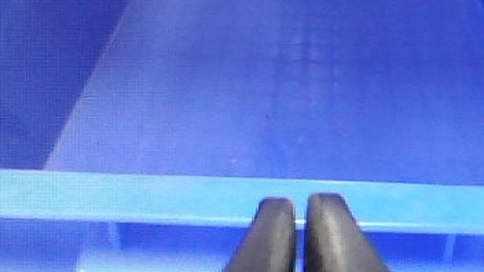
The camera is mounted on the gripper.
1. tcp to the blue crate at [43, 191] along the approach axis, how far
(Unit: cm) A rough figure will do. Tell me briefly.
5 centimeters from the fingertips.
2. How far to the left or right of where the gripper is pointing is the blue crate at [43, 191]? (Unit: cm) A rough figure will do. Tell me briefly.
Looks like 7 centimeters to the left.
